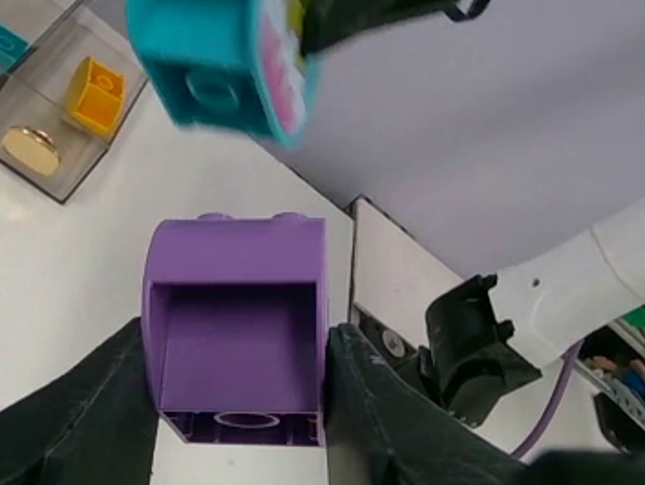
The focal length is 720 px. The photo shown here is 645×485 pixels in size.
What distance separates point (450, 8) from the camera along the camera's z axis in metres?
0.23

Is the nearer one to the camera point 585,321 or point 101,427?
point 101,427

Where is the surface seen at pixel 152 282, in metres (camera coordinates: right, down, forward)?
(-0.030, 0.007, 0.122)

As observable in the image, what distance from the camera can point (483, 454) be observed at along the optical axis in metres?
0.08

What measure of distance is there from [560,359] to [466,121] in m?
0.35

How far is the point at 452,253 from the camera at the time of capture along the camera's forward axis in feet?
2.92

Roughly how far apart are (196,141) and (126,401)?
573 mm

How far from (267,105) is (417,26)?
0.59m

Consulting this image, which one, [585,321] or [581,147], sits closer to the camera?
[585,321]

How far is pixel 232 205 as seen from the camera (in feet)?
2.12

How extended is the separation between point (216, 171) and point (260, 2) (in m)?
0.51

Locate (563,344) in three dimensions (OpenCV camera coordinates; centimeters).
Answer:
(17.0, 7.3, 52.1)

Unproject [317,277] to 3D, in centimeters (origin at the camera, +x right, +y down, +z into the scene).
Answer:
(-0.1, 0.6, 12.1)

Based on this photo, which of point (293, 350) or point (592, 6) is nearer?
point (293, 350)

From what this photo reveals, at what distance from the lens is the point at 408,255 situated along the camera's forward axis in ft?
2.75

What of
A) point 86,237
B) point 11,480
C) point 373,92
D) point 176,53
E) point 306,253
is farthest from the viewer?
point 373,92

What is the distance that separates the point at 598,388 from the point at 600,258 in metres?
0.58

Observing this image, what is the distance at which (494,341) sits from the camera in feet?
1.71

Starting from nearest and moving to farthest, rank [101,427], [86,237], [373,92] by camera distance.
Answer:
[101,427] < [86,237] < [373,92]

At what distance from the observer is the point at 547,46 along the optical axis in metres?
0.73

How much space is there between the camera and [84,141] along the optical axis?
0.47 metres

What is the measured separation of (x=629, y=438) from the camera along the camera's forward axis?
0.99 m

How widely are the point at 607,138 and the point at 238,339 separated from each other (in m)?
0.74
